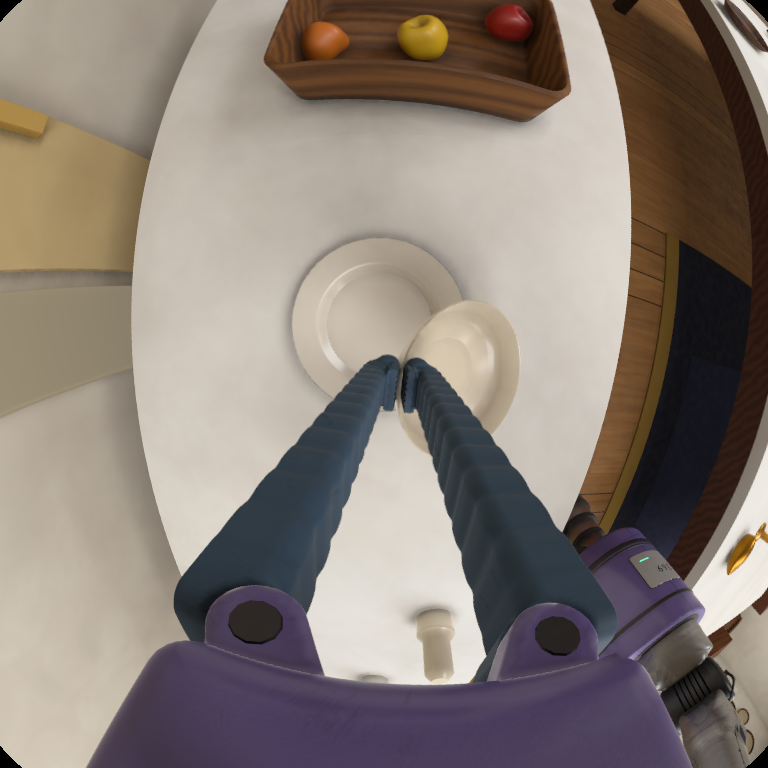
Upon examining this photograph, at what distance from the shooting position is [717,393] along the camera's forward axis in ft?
3.987

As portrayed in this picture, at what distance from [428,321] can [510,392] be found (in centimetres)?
16.7

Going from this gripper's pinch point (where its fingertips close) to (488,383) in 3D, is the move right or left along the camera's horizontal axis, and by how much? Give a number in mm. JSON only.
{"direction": "right", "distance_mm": 121}

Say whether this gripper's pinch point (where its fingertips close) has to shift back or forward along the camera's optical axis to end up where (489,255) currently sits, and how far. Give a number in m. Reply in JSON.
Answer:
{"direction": "forward", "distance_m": 0.170}

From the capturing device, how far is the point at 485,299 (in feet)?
1.613

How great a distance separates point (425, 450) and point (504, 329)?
0.170m

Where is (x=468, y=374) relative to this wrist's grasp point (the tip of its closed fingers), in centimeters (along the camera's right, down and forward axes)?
(9.1, -1.1, 9.1)

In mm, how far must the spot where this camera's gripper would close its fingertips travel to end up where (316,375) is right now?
246

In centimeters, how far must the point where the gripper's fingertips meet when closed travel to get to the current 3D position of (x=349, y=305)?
24.2

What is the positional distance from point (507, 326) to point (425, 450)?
17.2 centimetres

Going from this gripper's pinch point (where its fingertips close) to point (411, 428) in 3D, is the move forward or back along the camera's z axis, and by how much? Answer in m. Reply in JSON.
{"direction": "forward", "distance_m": 0.049}

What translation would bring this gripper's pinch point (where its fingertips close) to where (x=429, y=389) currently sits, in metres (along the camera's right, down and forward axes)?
(0.017, 0.005, -0.079)

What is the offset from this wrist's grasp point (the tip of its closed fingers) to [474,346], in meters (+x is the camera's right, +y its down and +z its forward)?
(0.097, -0.045, 0.079)

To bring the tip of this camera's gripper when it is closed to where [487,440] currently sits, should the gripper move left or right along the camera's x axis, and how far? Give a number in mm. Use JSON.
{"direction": "right", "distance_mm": 32}

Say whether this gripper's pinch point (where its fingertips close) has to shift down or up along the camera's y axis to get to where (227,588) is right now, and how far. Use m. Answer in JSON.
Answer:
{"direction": "down", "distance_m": 0.043}

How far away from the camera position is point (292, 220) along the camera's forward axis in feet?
1.538

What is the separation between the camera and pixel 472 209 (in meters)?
0.455

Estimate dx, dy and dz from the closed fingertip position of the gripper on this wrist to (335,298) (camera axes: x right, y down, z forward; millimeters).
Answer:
(-94, -136, 192)

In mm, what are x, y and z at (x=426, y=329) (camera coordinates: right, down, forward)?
(46, -59, 337)

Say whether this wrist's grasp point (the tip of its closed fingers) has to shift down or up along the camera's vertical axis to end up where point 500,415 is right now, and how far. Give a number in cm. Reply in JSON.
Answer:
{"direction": "down", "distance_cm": 4.2}
